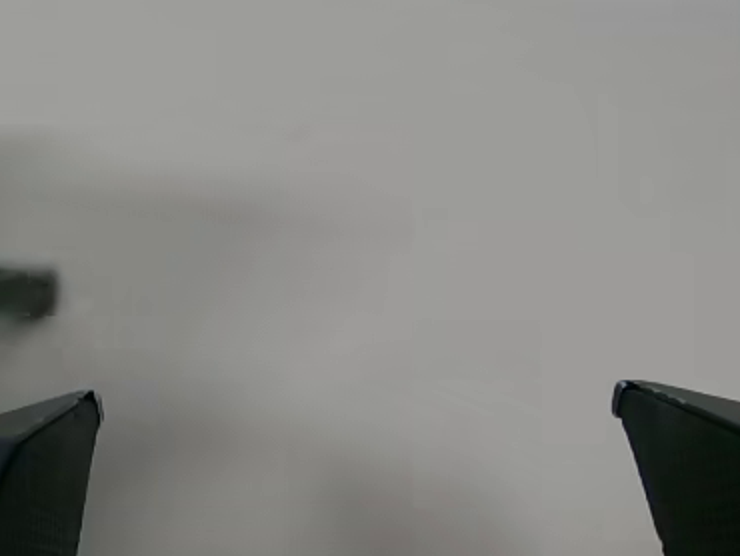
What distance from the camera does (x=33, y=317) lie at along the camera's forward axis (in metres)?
0.177

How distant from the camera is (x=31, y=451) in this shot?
0.236 feet

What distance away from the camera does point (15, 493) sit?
6.7 centimetres

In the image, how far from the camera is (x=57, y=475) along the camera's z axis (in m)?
0.080

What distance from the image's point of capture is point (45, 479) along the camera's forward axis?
76mm
